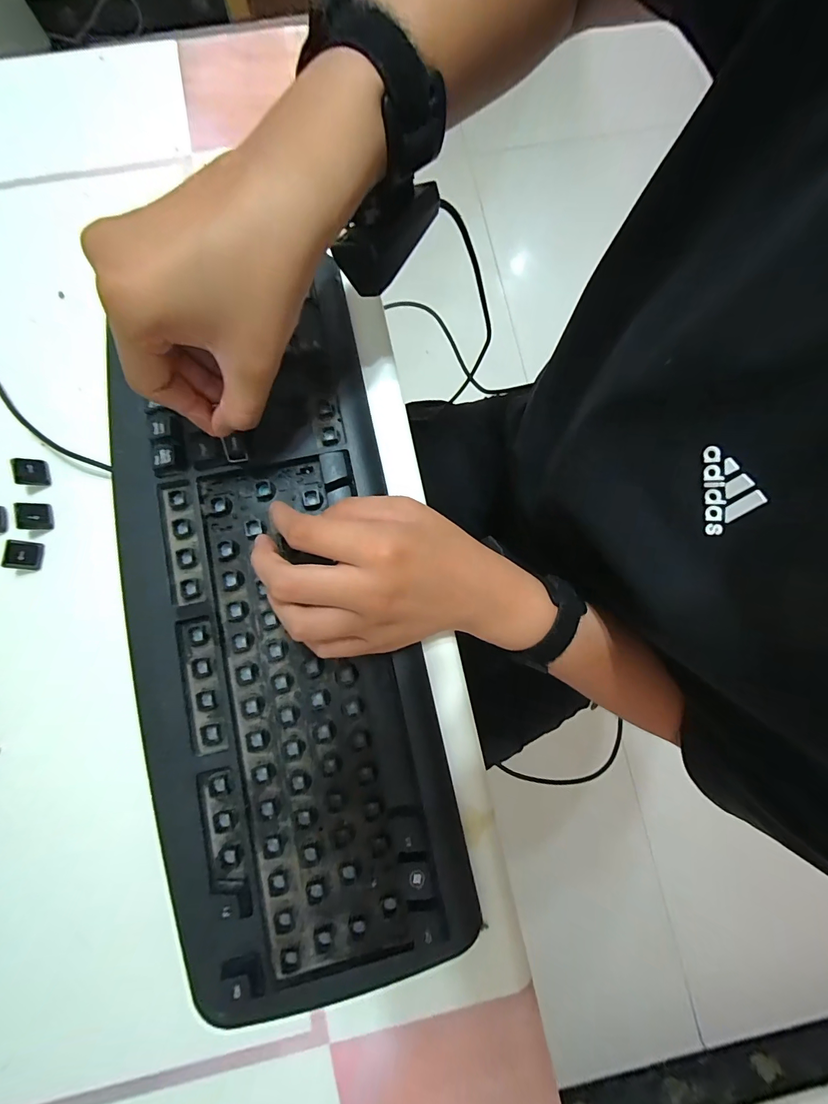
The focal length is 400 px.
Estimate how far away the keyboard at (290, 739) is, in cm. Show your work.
Edge pixels: (110, 343), (261, 1020)
Physical size ≈ 41.5 cm
Apparent size = √((261 − 110)² + (1020 − 343)²) = 694 px
Depth = focal length × physical size / apparent size = 400 × 41.5 / 694 = 23.9 cm
